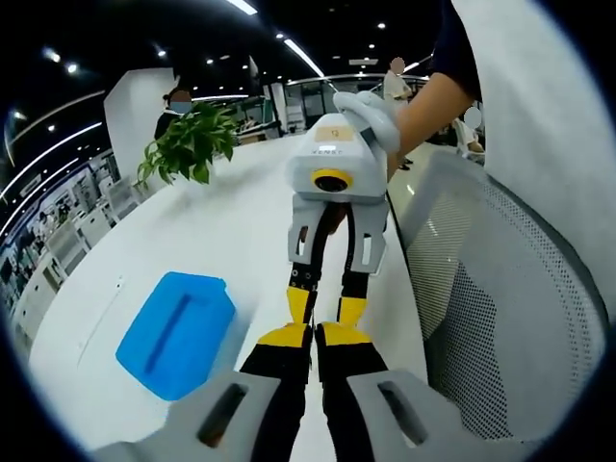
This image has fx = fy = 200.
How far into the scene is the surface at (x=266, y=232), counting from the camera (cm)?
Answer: 39.9 centimetres.
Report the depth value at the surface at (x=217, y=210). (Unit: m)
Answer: 0.531 metres.
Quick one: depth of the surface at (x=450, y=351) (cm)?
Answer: 16.3 centimetres.
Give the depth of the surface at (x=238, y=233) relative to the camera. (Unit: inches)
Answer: 16.2 inches.
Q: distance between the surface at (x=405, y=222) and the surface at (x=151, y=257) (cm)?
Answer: 57.0 centimetres.
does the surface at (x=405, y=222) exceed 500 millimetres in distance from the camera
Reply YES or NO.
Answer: NO.
